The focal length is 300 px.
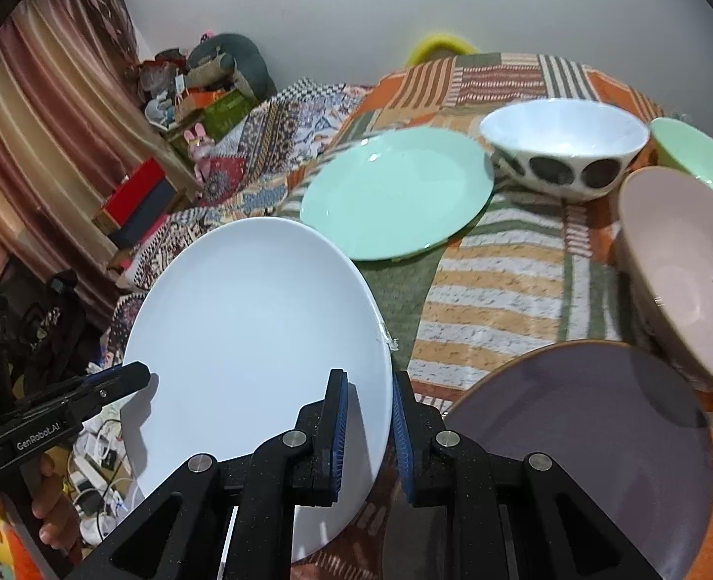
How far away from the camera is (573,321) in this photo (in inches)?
5.47

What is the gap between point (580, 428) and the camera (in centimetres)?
10.8

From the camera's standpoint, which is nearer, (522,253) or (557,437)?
(557,437)

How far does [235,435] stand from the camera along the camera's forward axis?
0.491ft

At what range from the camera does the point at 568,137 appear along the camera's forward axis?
0.207 metres

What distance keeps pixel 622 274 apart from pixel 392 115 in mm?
501

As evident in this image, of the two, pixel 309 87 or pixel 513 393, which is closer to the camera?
pixel 513 393

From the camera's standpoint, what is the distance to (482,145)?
26.5cm

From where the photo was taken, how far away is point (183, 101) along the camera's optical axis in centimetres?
107.5

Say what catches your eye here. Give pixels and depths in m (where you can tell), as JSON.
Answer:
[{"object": "curtain", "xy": [50, 141]}, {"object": "grey-purple plate", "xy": [583, 434], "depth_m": 0.106}, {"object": "mint green plate", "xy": [396, 191], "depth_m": 0.275}, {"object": "pink bowl", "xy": [692, 280]}, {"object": "white plate", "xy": [257, 334], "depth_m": 0.166}, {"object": "green bowl", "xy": [702, 161]}]

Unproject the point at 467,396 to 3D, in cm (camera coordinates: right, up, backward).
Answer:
(5.3, -5.0, -13.2)

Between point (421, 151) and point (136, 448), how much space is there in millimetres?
360

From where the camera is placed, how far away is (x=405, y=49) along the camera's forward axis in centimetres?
109.1

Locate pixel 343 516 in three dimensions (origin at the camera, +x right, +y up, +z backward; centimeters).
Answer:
(-0.5, -8.4, -9.1)

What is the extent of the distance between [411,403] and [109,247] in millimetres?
1695

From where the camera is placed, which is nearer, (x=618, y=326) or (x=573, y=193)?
(x=618, y=326)

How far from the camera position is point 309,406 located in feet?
0.309

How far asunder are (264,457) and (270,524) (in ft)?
0.072
